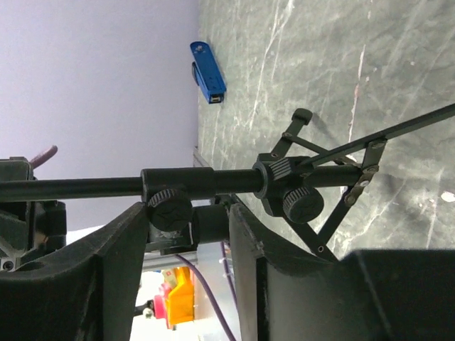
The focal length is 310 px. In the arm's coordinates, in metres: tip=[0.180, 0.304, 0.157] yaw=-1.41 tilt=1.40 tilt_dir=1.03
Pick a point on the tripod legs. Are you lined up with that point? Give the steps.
Tripod legs: pixel (350, 177)
Going straight down, the gripper lands at: (314, 199)
Gap right in the image ≈ -0.020 m (measured parallel to the ground, though from here the point appears right of the landing spot)
Gap up in the image ≈ 0.006 m
Image right, in the arm's axes = (cos(yaw), sin(yaw)) = (cos(-1.41), sin(-1.41)) = (0.160, -0.987)
Image up, in the arm's axes = (-sin(yaw), cos(yaw)) = (0.987, 0.160)
Move = gap right × image right + gap up × image up = -0.020 × (0.160, -0.987) + 0.006 × (0.987, 0.160) = (0.003, 0.021) m
Target = tip + move = (0.180, 0.304) + (0.003, 0.021) = (0.183, 0.325) m
Length of the move = √(0.003² + 0.021²) = 0.021 m
Lined up (within 0.02 m)? 0.021 ≥ 0.02, so no
